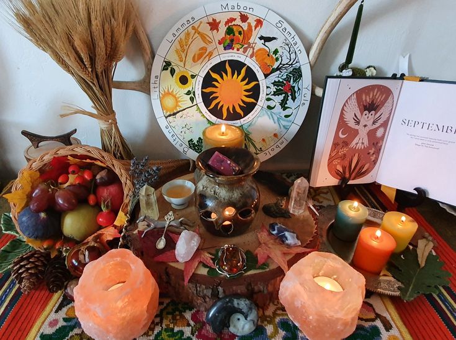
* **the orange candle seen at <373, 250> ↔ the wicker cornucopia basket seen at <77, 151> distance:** 0.474 m
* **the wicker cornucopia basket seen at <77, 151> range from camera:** 0.605 m
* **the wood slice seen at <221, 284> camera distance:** 0.524 m
